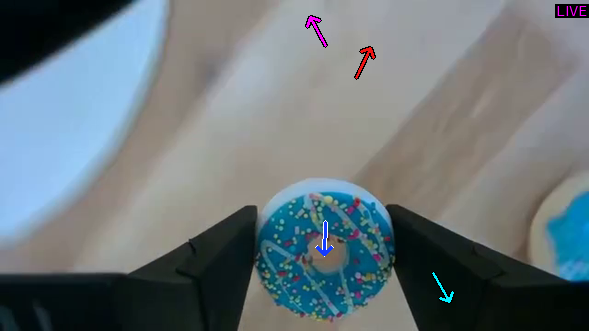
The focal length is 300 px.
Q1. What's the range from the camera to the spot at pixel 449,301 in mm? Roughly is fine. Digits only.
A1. 69

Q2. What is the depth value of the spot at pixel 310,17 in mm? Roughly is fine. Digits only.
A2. 143

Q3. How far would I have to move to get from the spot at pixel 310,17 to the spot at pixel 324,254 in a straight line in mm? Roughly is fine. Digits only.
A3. 113

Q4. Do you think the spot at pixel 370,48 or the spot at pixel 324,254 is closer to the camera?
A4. spot at pixel 324,254

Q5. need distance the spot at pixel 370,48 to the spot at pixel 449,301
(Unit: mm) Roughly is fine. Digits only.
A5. 116

